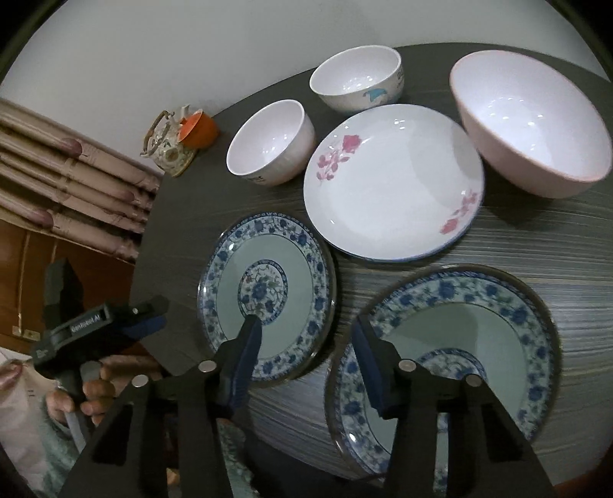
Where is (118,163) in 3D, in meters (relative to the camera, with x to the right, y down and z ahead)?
(-0.760, -0.389, 0.670)

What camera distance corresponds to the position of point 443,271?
0.148 meters

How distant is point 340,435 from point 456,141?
0.272 m

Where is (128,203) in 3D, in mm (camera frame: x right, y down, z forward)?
(-739, -234, 757)

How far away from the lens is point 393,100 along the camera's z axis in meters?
0.203

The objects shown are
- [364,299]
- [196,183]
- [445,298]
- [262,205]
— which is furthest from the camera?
[196,183]

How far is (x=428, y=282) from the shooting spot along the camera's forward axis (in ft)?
0.510

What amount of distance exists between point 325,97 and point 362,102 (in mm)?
41

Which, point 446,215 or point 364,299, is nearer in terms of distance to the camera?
point 446,215

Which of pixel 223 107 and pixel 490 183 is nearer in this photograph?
pixel 490 183

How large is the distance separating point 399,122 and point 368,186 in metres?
0.081

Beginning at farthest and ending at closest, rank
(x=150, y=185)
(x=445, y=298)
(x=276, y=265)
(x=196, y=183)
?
(x=150, y=185) > (x=196, y=183) > (x=276, y=265) > (x=445, y=298)

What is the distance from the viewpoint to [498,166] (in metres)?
0.116

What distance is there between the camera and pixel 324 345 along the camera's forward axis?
204 mm

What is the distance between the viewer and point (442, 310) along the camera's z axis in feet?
0.503

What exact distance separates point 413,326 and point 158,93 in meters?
0.697

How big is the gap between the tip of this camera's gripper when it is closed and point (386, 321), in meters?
0.073

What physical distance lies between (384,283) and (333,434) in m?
0.136

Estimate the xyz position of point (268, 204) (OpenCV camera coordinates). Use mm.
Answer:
(-48, -69, 287)

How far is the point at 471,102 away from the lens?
0.418 feet

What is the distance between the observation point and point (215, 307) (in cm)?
28.3

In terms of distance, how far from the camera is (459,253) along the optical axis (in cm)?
16.2

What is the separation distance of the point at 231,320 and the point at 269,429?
0.136 m

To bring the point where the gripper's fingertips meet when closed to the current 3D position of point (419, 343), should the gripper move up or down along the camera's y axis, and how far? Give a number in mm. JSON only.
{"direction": "down", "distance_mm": 27}

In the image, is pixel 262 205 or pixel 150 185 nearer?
pixel 262 205

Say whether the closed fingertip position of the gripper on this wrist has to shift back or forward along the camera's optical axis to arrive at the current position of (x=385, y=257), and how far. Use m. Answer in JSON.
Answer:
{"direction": "forward", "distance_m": 0.037}

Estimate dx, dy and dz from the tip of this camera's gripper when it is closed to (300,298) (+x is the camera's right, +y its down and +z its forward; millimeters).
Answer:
(-7, 0, 95)
